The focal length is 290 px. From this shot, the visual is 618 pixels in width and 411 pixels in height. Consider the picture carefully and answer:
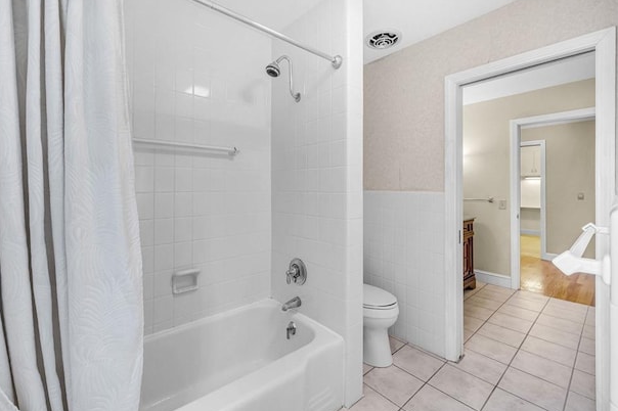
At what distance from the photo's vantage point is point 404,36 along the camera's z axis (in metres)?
2.04

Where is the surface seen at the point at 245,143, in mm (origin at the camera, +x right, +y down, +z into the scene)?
(-422, -407, 1910)

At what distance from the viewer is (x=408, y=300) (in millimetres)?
2187

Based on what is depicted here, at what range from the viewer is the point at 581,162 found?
14.1 feet

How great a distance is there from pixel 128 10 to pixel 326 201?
4.69 ft

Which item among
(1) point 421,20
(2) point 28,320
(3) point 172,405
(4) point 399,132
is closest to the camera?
(2) point 28,320

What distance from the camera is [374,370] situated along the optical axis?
6.11 ft

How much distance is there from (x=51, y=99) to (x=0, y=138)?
14cm

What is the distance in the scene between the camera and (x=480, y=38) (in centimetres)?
182

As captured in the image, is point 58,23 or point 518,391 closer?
point 58,23

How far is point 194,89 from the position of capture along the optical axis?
5.56 ft

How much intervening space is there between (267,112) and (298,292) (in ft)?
4.04

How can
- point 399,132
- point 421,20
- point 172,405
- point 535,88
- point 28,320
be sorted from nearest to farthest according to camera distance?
point 28,320 → point 172,405 → point 421,20 → point 399,132 → point 535,88

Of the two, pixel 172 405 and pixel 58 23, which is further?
pixel 172 405

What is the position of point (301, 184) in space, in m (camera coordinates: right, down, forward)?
(-0.05, -0.13, 1.78)

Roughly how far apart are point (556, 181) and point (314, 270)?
4845 mm

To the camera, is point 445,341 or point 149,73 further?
point 445,341

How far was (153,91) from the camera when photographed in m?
1.56

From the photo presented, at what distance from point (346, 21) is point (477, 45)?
36.8 inches

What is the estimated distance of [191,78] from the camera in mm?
1686

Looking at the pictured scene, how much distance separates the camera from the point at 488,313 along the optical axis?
2646mm

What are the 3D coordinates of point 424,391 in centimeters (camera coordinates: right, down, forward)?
(67, 107, 166)

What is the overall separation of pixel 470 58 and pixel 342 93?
992 mm
